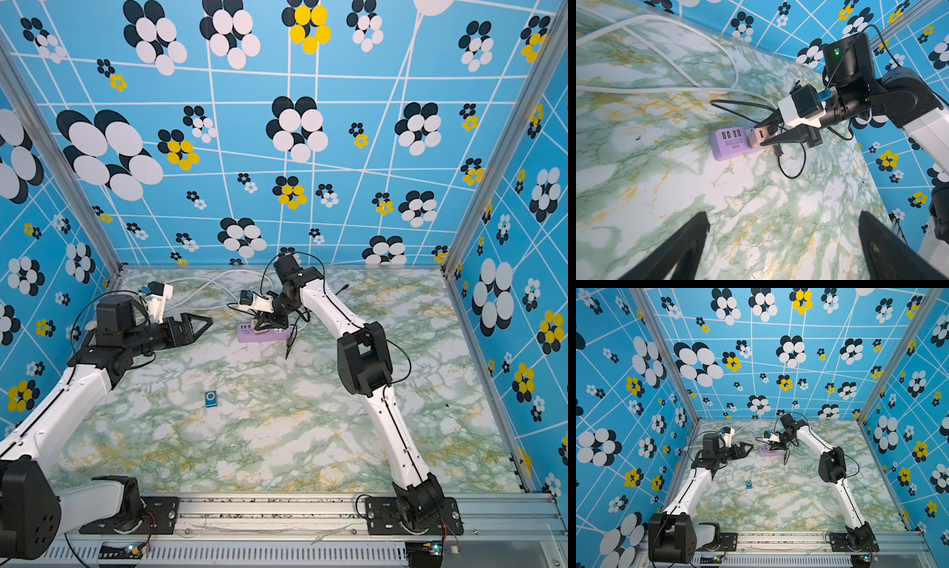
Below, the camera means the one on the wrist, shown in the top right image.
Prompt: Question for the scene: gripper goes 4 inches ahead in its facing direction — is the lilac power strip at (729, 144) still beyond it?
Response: yes

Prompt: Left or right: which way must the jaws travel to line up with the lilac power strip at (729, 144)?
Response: left

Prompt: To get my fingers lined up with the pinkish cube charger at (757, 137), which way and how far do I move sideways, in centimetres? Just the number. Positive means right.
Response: -4.1

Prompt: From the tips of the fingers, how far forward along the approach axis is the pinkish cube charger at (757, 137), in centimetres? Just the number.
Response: 18.3

